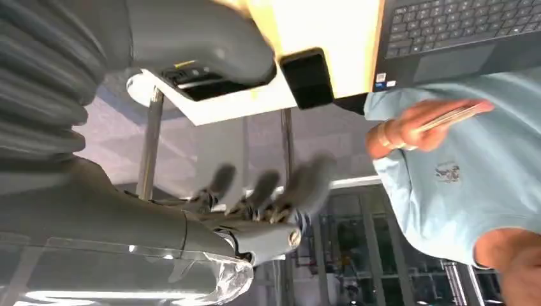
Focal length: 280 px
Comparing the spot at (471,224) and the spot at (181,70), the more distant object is the spot at (471,224).
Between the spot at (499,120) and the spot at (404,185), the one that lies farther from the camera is the spot at (404,185).
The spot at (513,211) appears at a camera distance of 52.7 centimetres.
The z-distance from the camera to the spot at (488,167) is 56.9 centimetres.
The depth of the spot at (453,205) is 59.3 centimetres.
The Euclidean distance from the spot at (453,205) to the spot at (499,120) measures 20.3 centimetres.
